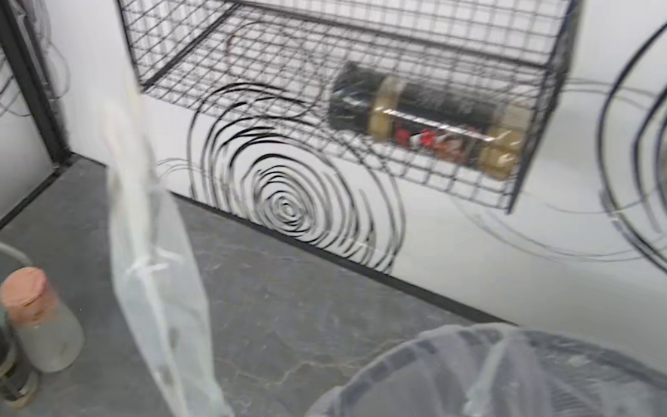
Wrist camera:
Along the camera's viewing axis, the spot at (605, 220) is 51.7 cm out.
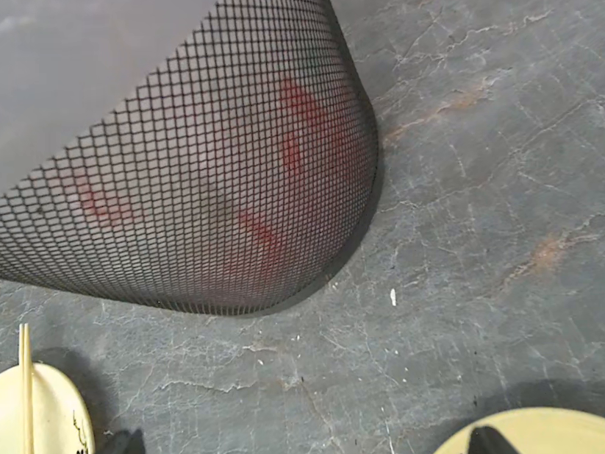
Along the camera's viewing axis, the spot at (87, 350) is 37.1 cm out.
